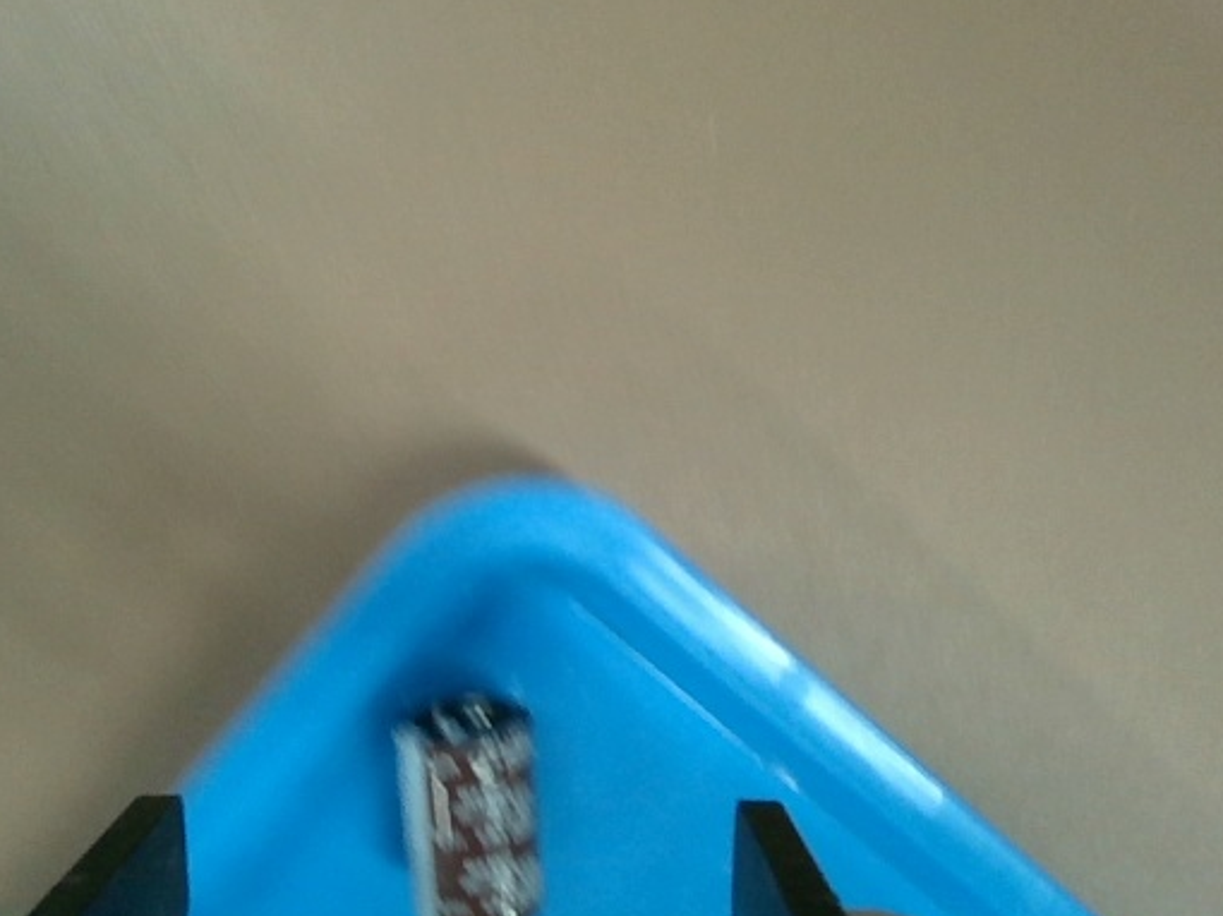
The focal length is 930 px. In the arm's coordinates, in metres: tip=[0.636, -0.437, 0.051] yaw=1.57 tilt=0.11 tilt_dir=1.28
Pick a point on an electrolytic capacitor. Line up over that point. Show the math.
Electrolytic capacitor: at (471, 818)
Where the gripper would land: (454, 789)
Error right in the image ≈ 0.003 m
Error up in the image ≈ -0.007 m
Image right, in the arm's axes = (cos(yaw), sin(yaw)) = (cos(1.57), sin(1.57)) = (0.001, 1.000)
Image up, in the arm's axes = (-sin(yaw), cos(yaw)) = (-1.000, 0.001)
Move = error right × image right + error up × image up = 0.003 × (0.001, 1.000) + (-0.007) × (-1.000, 0.001) = (0.007, 0.003) m
Target = tip + move = (0.636, -0.437) + (0.007, 0.003) = (0.643, -0.434) m
Distance to move = √(0.007² + 0.003²) = 0.008 m
Lined up before the move (within 0.02 m)? 0.008 < 0.02, so yes
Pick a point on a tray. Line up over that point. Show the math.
Tray: at (706, 631)
Where the gripper would land: (454, 789)
Error right in the image ≈ 0.051 m
Error up in the image ≈ 0.031 m
Image right, in the arm's axes = (cos(yaw), sin(yaw)) = (cos(1.57), sin(1.57)) = (0.001, 1.000)
Image up, in the arm's axes = (-sin(yaw), cos(yaw)) = (-1.000, 0.001)
Move = error right × image right + error up × image up = 0.051 × (0.001, 1.000) + 0.031 × (-1.000, 0.001) = (-0.031, 0.051) m
Target = tip + move = (0.636, -0.437) + (-0.031, 0.051) = (0.605, -0.386) m
Distance to move = √((-0.031)² + 0.051²) = 0.060 m
Lined up before the move (within 0.02 m)? 0.060 ≥ 0.02, so no
